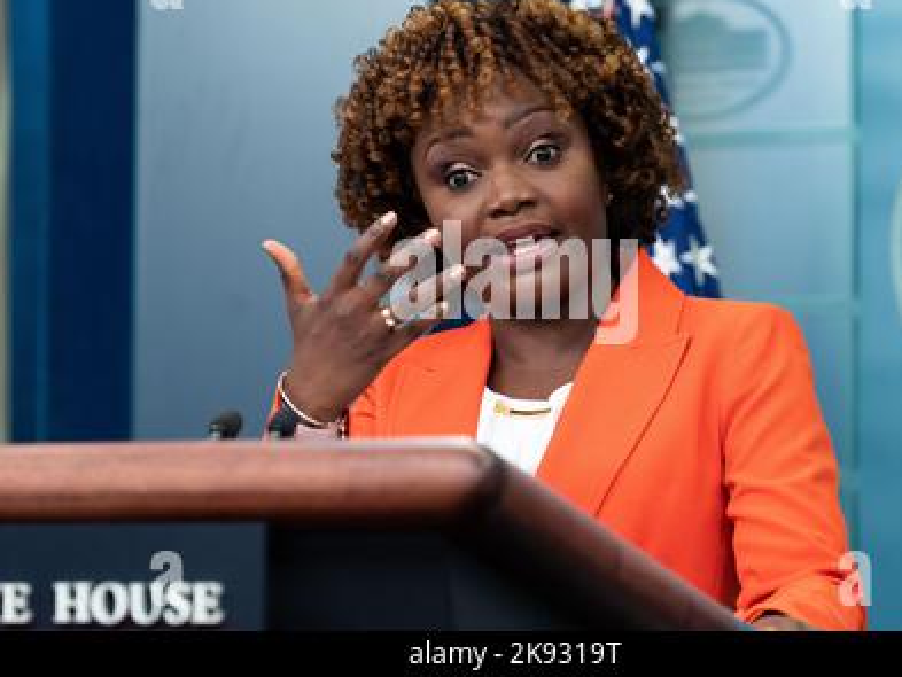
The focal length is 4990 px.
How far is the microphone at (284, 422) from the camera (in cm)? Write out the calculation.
Edge pixels: (284, 405), (284, 438)
Physical size across the view ≈ 2.3 cm
Size in pixels = 438 − 405 = 33 px
Depth = focal length × physical size ÷ size in pixels = 4990 × 2.3 ÷ 33 = 347.8 cm
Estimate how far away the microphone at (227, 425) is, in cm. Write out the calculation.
Edge pixels: (208, 425), (243, 425)
Physical size across the view ≈ 2.4 cm
Size in pixels = 243 − 208 = 35 px
Depth = focal length × physical size ÷ size in pixels = 4990 × 2.4 ÷ 35 = 342.2 cm
